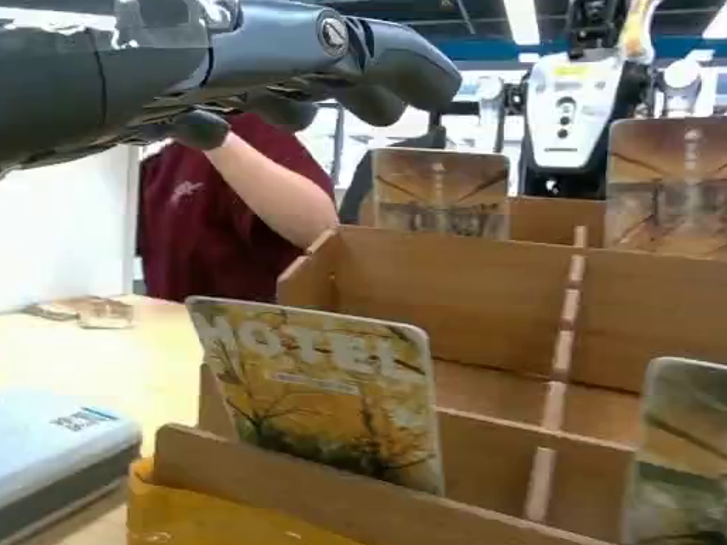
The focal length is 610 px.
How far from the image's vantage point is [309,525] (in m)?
0.124

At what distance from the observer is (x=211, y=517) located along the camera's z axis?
129 millimetres

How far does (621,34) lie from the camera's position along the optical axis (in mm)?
966

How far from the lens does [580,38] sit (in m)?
1.003

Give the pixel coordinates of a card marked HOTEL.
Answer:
(326, 394)

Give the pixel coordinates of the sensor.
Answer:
(9,452)

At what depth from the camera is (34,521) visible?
0.178 m

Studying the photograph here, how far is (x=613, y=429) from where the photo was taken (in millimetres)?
171

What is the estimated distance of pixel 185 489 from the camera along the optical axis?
0.134 metres

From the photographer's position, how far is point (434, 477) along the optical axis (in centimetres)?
12.0
